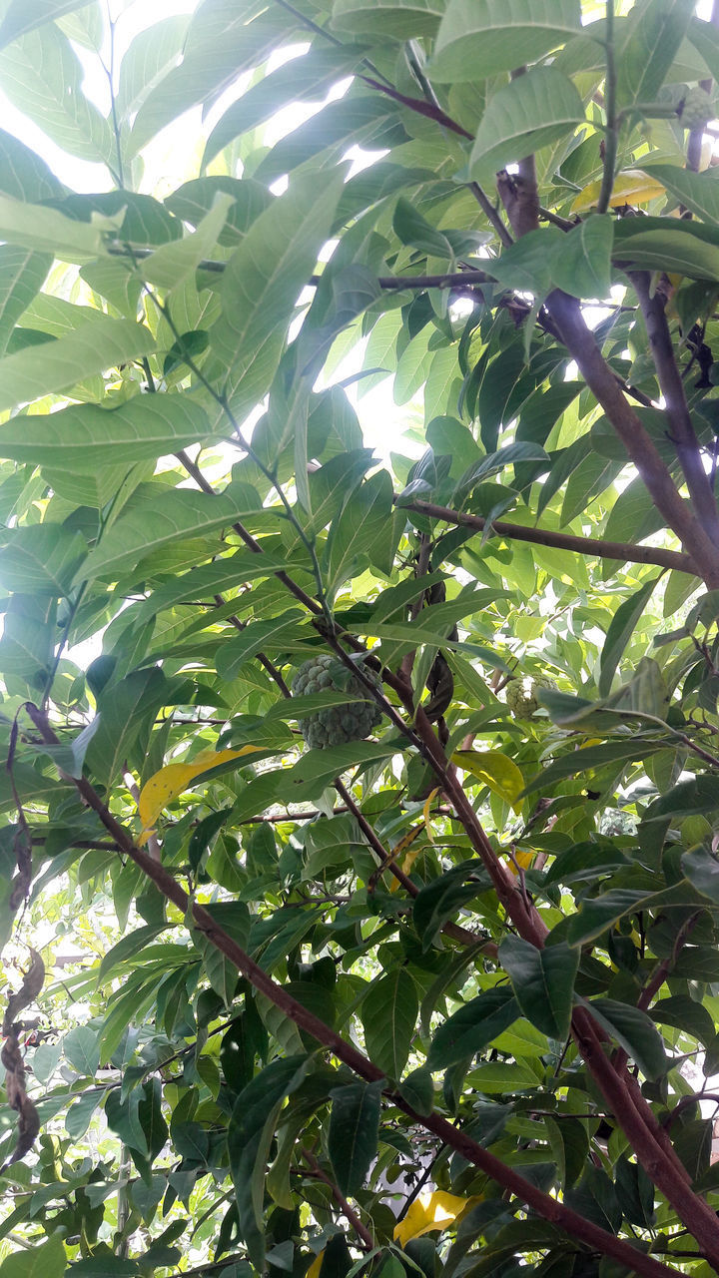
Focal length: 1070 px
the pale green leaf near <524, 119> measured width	4.4 cm
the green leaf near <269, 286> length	13.7 cm
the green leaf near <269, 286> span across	4.4 cm
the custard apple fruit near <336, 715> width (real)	8.1 cm
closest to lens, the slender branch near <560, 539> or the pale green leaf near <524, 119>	the pale green leaf
